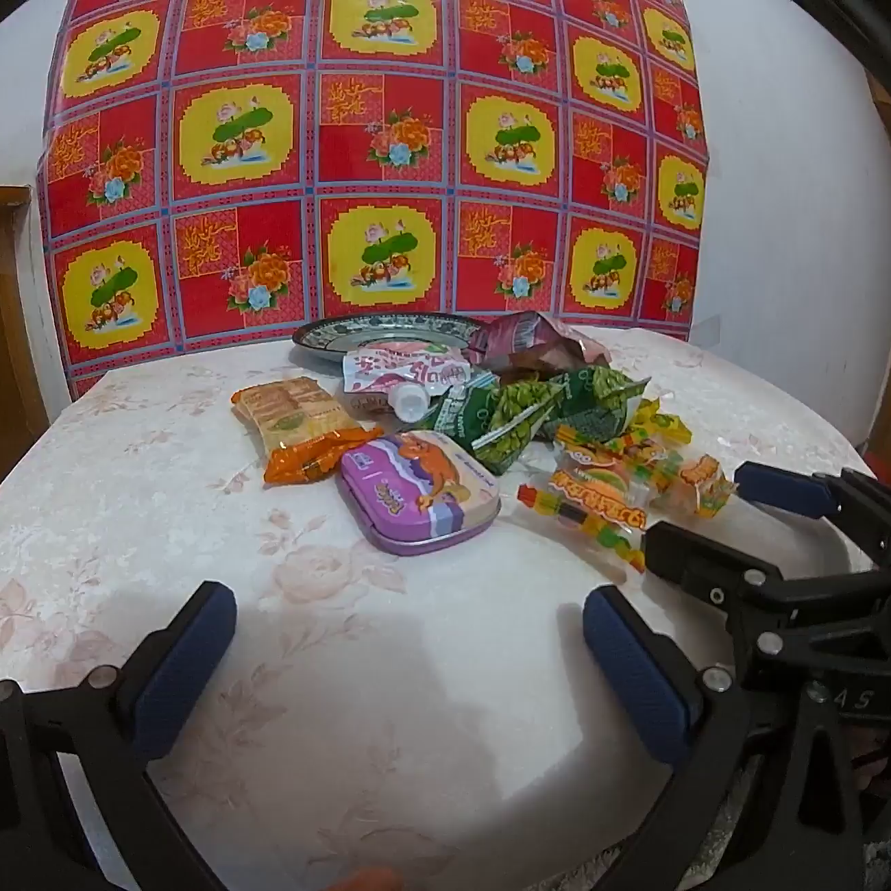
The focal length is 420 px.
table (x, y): (83, 521)
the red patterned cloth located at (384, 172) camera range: 13.6 inches.
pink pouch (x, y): (405, 374)
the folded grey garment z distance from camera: Folded grey garment not visible.
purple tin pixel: (419, 494)
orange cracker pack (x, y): (295, 425)
